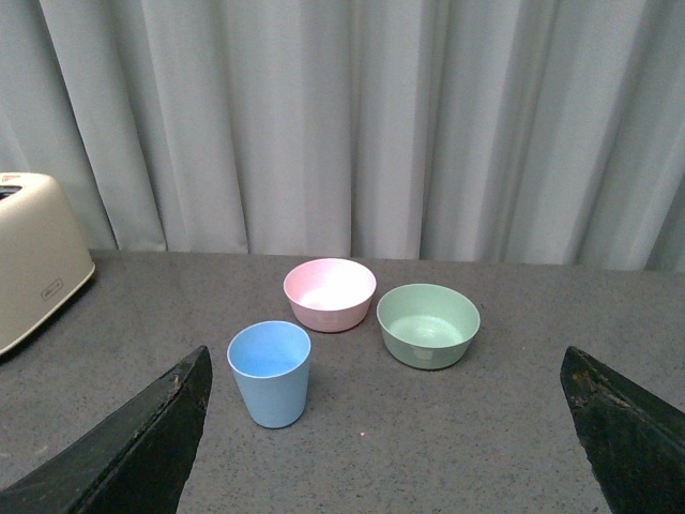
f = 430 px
A string stretched from point (x=287, y=114) to point (x=370, y=216) would measure 0.208 m.
Point (x=519, y=313) has a depth from the camera of 0.577 m.
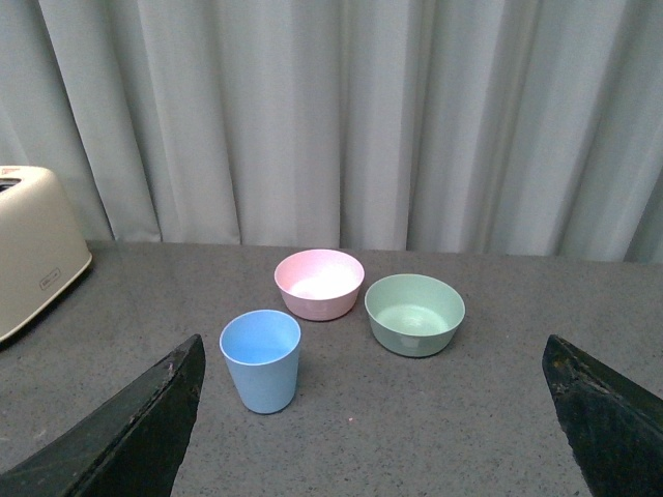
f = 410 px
A string stretched from point (x=127, y=85) to point (x=182, y=388) would measure 0.649 m.
Point (x=69, y=164) has a depth from the camera of 0.650 m.
